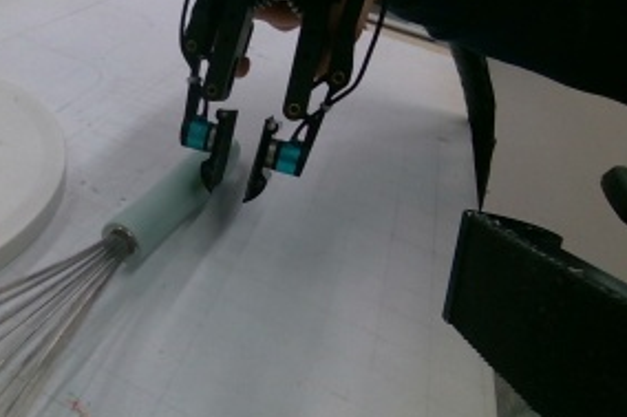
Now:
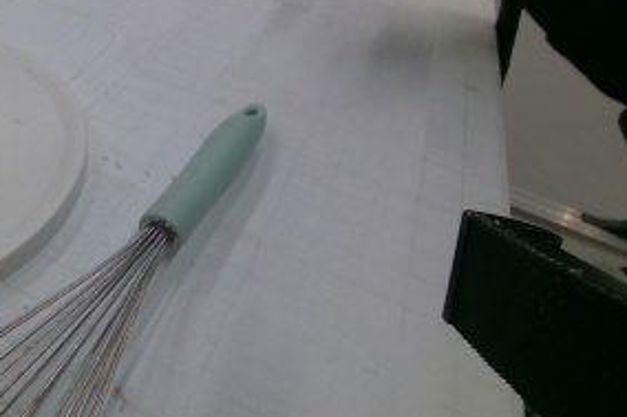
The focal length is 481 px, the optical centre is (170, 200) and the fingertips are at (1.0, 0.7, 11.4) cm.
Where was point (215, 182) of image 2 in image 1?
[183, 202]
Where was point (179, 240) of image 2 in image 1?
[140, 252]
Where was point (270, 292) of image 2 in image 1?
[236, 313]
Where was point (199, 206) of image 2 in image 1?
[165, 224]
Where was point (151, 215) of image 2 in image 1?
[113, 223]
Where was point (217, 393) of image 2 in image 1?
[179, 412]
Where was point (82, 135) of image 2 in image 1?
[62, 159]
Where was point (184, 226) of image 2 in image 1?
[147, 240]
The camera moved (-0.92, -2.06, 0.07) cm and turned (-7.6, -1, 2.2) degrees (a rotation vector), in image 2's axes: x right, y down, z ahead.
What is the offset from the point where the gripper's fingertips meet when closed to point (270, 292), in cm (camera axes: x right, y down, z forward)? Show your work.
In image 1: (236, 313)
Lens distortion: small
Without the rotation = (236, 313) rotated by (7.6, 1, -2.2) degrees = (246, 245)
Disparity in y = 245 - 292 = -47 px
Pixels from centre = 245 - 200 = 45 px
Depth = (focal length * move down - pixels from centre * move ahead) / disparity = (481 * (-2.06) - 45 * 0.07) / (-47) = (-990.86 - 3.15) / (-47) = -994.01 / (-47) = 21.1 cm
Right of the camera = (x - centre x) * depth / focal length = (270 - 170) * 21.1 / 481 = 4.4 cm
Down from the camera = (y - centre y) * depth / focal length = (292 - 200) * 21.1 / 481 = 4.0 cm
From the fingertips = (right, down, depth) - fingertips = (4.4, 4.0, 21.1) - (1.0, 0.7, 11.4) = (3.4, 3.3, 9.7) cm
Between the fingers? no
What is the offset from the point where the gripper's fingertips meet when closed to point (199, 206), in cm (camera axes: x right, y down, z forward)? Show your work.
In image 1: (165, 224)
Lens distortion: small
Without the rotation = (165, 224) rotated by (7.6, 1, -2.2) degrees = (173, 160)
Disparity in y = 160 - 206 = -46 px
Pixels from centre = 160 - 200 = -40 px
Depth = (focal length * move down - pixels from centre * move ahead) / disparity = (481 * (-2.06) - (-40) * 0.07) / (-46) = (-990.86 - (-2.8)) / (-46) = -988.06 / (-46) = 21.5 cm
Right of the camera = (x - centre x) * depth / focal length = (199 - 170) * 21.5 / 481 = 1.3 cm
Down from the camera = (y - centre y) * depth / focal length = (206 - 200) * 21.5 / 481 = 0.3 cm
From the fingertips = (right, down, depth) - fingertips = (1.3, 0.3, 21.5) - (1.0, 0.7, 11.4) = (0.3, -0.4, 10.1) cm
Between the fingers? no
